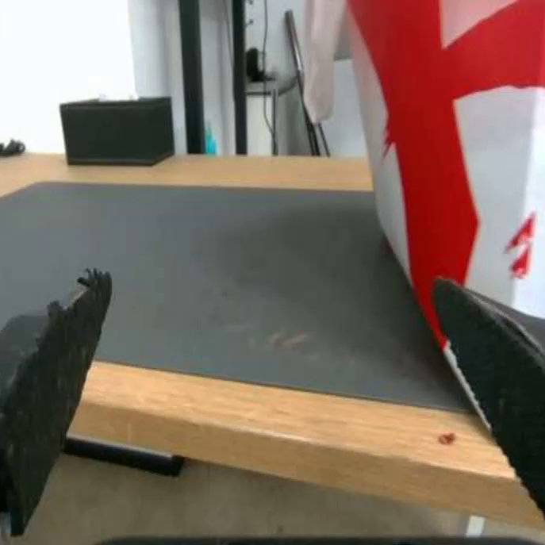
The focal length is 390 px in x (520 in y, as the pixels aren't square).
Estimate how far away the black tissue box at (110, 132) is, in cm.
81.2
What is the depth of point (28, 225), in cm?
52.4
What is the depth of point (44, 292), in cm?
37.2
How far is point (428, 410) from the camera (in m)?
0.241
